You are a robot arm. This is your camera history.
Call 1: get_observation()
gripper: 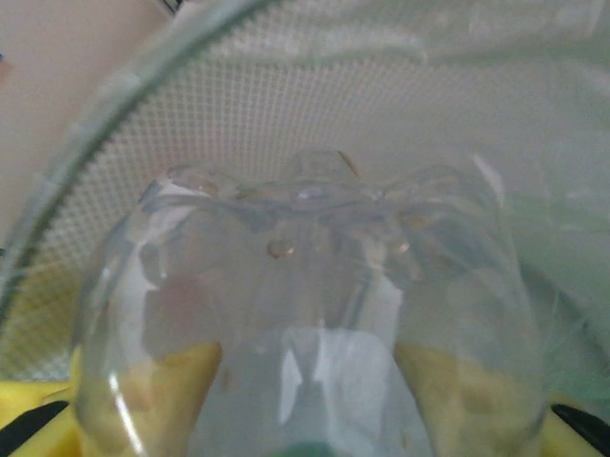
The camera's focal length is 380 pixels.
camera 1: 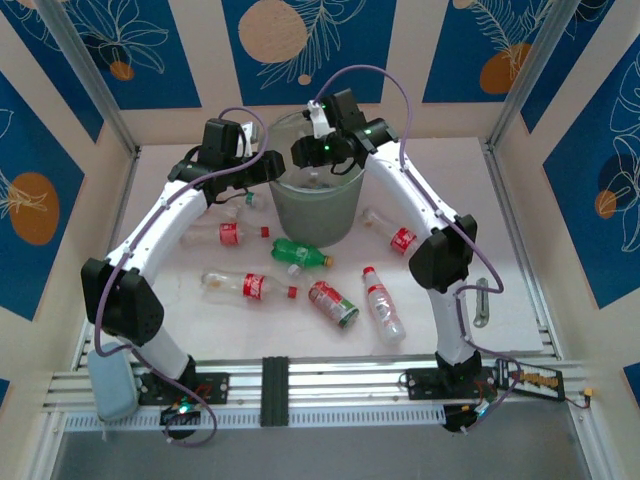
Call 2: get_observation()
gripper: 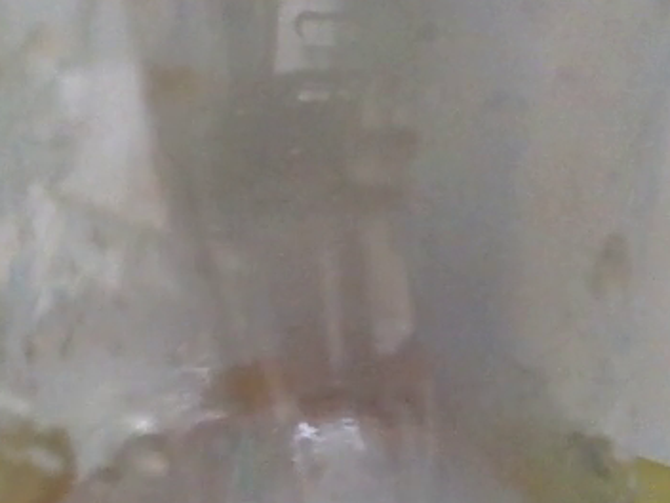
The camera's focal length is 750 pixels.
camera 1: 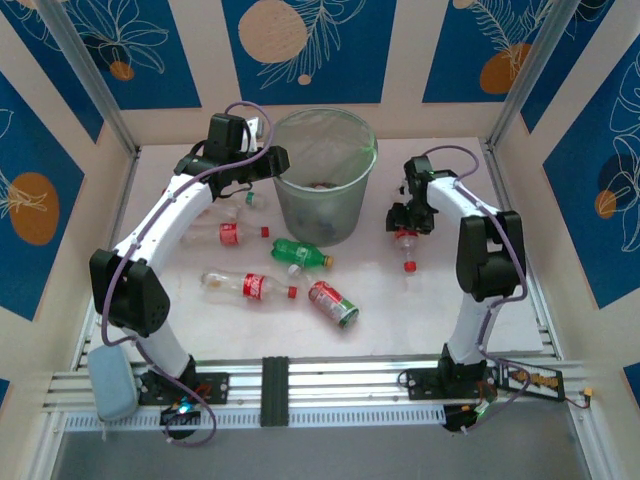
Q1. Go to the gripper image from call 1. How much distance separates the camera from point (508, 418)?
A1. 6.2 cm

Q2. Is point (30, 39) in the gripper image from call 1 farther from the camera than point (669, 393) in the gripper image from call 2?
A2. yep

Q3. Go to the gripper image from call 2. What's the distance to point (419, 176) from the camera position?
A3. 10.5 cm

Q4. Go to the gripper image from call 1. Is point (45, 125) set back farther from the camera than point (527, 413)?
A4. yep

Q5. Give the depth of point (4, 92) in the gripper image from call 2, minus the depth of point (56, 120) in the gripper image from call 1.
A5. -45.9 cm

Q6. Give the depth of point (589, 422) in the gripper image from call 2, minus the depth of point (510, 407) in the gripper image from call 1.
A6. 6.2 cm

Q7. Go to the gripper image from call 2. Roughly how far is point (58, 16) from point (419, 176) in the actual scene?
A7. 5.4 cm

